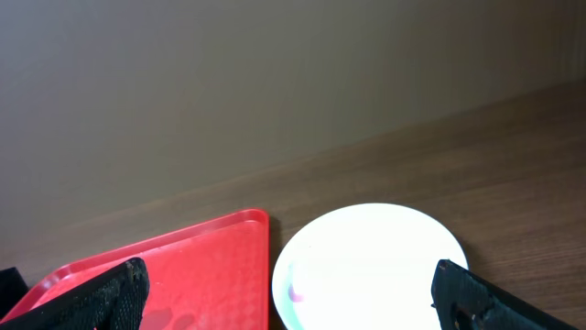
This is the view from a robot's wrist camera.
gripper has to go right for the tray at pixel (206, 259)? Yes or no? No.
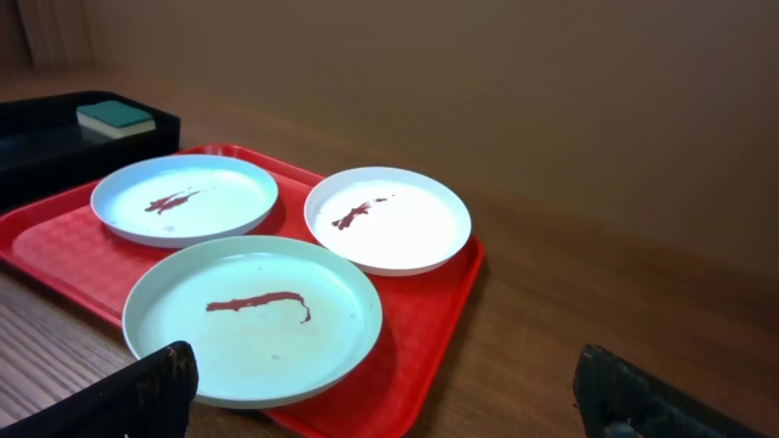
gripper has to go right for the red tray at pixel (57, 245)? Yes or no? No.
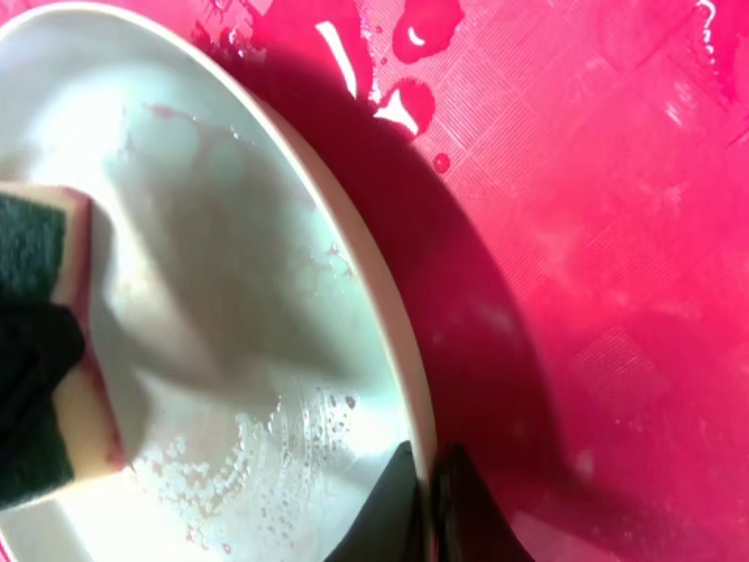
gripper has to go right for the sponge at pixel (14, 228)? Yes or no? No.
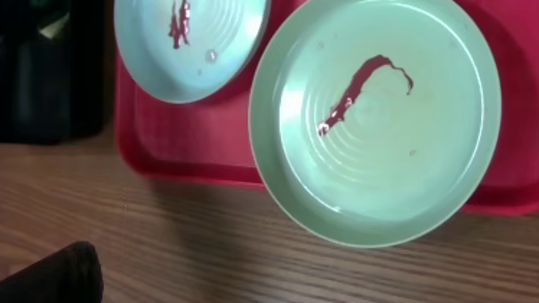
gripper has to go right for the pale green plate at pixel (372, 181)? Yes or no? Yes.
